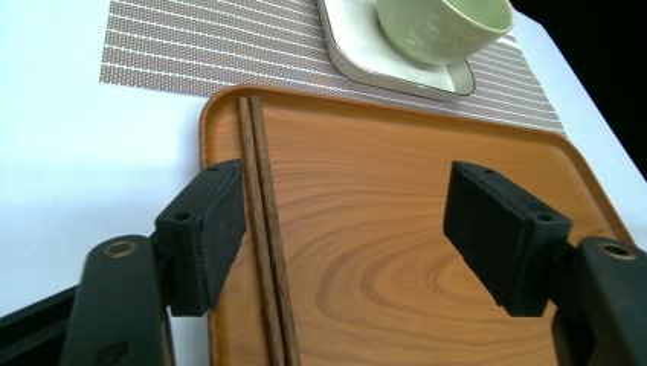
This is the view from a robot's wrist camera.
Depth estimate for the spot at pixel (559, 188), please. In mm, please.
314
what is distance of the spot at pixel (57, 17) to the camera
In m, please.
0.172
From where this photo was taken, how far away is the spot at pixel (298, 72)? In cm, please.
23.4
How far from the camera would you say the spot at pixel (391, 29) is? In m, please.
0.278
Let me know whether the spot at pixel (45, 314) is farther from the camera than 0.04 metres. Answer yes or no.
yes
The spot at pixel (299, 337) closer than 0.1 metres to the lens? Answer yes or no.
no
